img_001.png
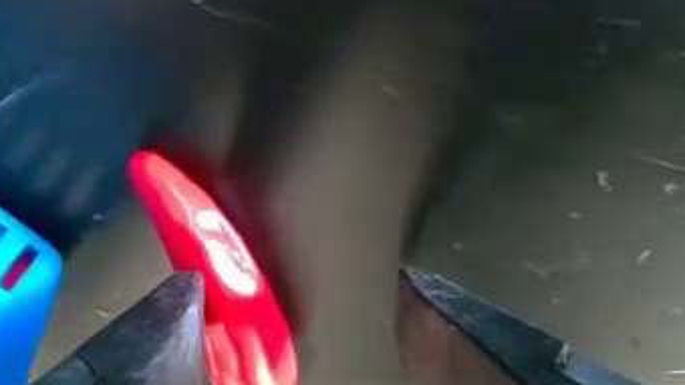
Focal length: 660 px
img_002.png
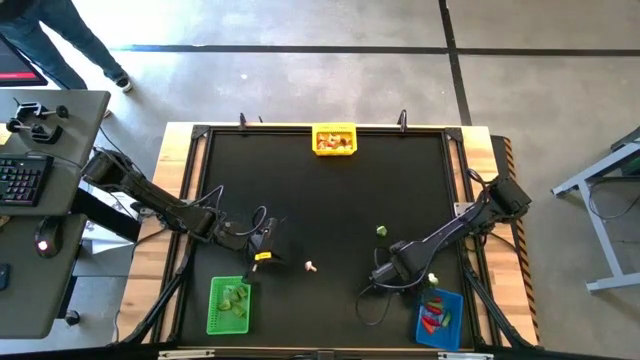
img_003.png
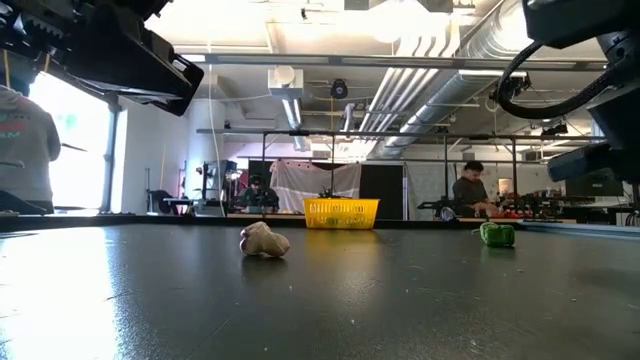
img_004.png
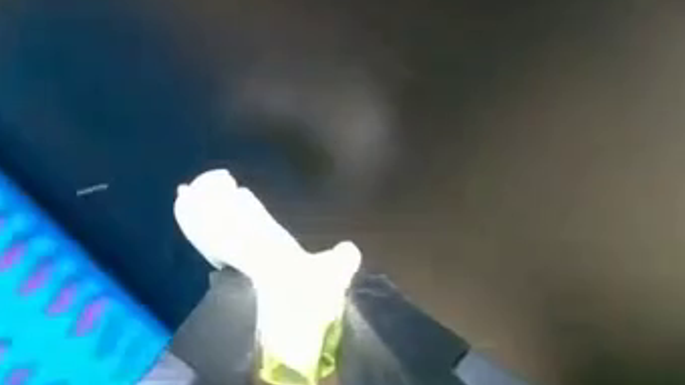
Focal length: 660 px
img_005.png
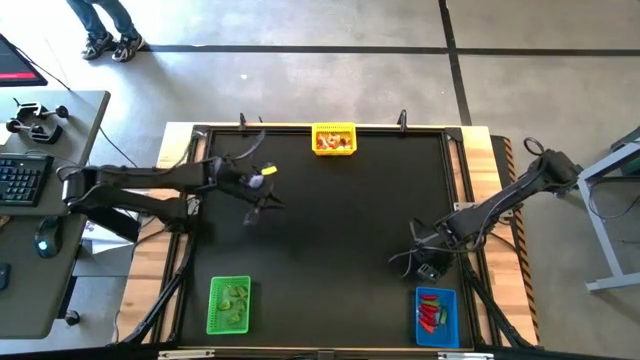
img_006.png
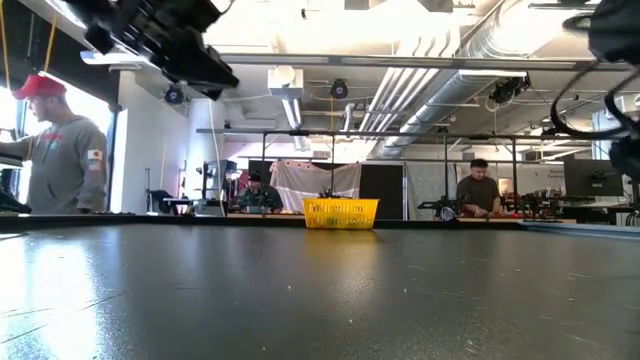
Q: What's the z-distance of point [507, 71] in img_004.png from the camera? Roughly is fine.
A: Approx. 98 millimetres.
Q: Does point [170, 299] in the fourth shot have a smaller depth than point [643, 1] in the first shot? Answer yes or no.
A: No.
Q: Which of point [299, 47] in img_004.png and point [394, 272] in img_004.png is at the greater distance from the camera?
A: Point [394, 272] in img_004.png.
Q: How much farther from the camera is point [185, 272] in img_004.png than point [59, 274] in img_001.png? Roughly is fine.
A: 22 millimetres.
